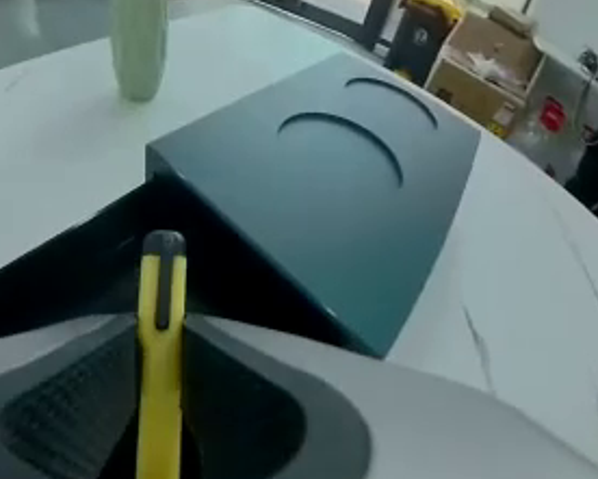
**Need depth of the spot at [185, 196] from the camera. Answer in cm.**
16.0cm

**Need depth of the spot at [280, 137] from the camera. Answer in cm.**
20.0cm

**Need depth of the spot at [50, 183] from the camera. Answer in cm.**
19.4cm

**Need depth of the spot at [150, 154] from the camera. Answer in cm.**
16.3cm

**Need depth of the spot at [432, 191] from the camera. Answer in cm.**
21.9cm

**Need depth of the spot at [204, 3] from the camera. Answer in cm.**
234.3cm

